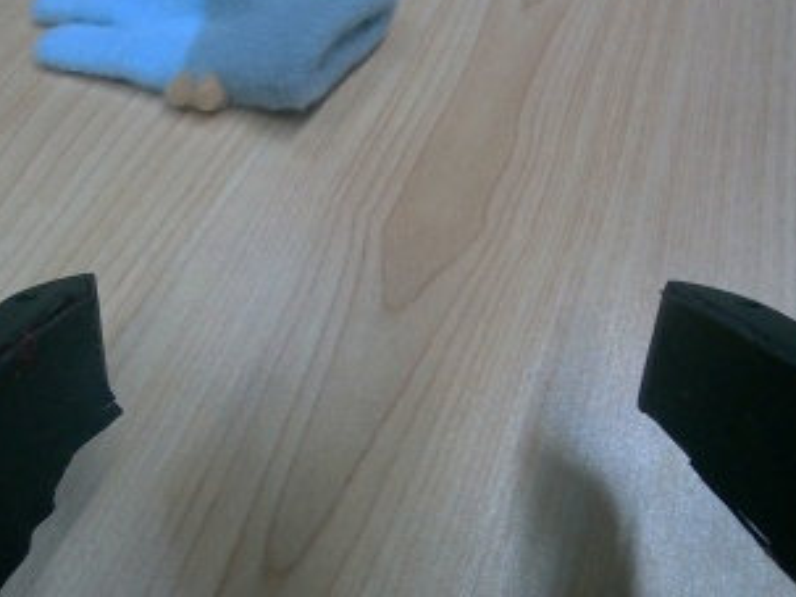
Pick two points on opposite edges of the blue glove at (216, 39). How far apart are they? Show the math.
Physical span ≈ 11.5 cm
Edges: (38, 39), (382, 39)
Span in the image = 382 − 38 = 344 px
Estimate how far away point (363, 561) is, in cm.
10.0
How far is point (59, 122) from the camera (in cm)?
17.4
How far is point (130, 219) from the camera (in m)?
0.149
